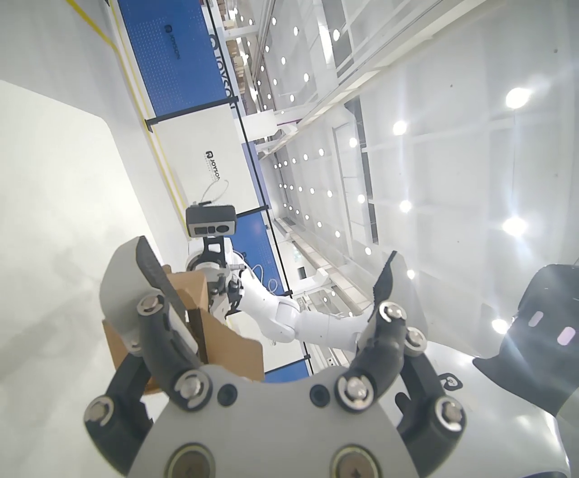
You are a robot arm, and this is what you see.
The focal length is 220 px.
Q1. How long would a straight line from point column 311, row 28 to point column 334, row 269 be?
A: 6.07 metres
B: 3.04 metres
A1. A

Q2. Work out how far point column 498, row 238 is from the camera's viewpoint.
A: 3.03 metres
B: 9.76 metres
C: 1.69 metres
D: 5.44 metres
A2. A

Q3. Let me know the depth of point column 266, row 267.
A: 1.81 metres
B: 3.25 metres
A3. B

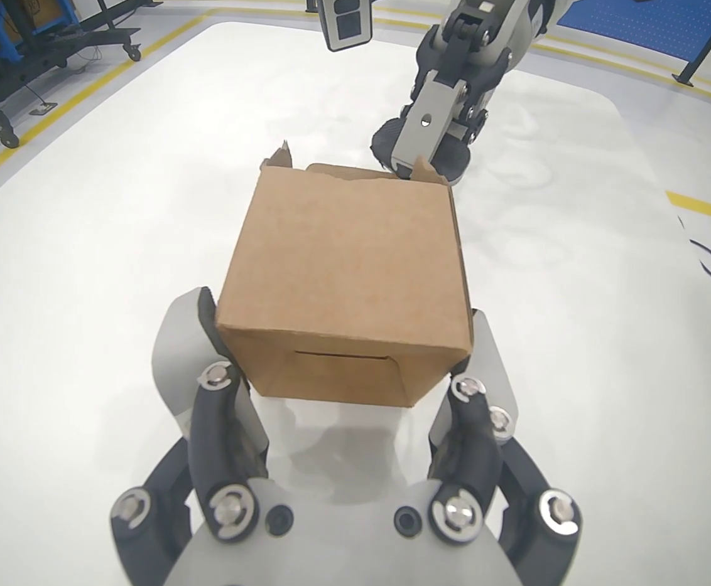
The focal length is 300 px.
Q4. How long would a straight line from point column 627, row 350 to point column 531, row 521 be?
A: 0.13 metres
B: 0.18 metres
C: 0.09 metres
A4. B

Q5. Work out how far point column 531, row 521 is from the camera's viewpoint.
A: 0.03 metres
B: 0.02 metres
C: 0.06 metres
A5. C

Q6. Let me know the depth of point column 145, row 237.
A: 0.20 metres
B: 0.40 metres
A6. A

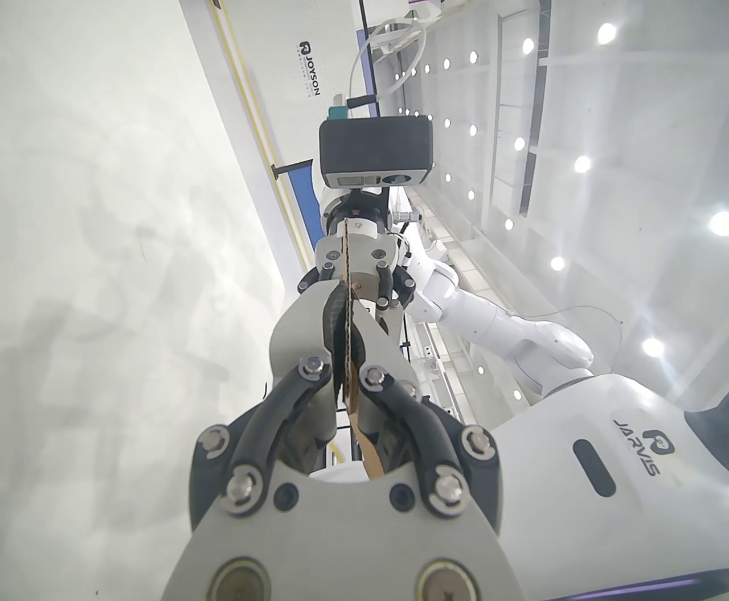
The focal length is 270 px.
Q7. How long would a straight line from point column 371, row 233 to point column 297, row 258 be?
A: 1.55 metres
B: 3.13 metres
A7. B

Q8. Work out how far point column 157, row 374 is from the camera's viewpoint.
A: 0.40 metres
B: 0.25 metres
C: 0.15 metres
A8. B

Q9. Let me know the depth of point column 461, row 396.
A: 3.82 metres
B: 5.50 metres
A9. B

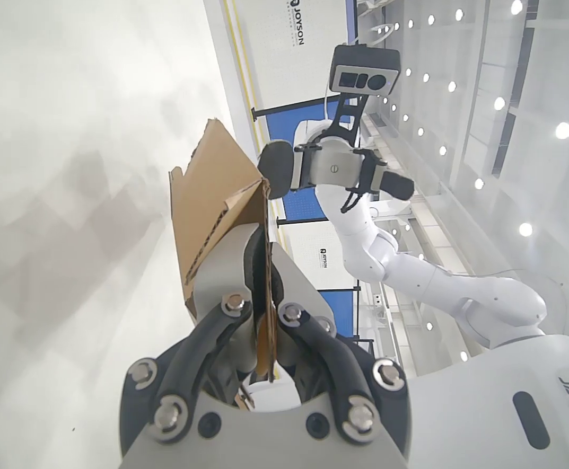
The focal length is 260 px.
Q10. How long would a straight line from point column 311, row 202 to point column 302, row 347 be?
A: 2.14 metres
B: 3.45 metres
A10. B

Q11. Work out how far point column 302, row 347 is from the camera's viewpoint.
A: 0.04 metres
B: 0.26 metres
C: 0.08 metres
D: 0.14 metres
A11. C

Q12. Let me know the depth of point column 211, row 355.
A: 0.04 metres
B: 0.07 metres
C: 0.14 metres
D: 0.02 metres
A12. B

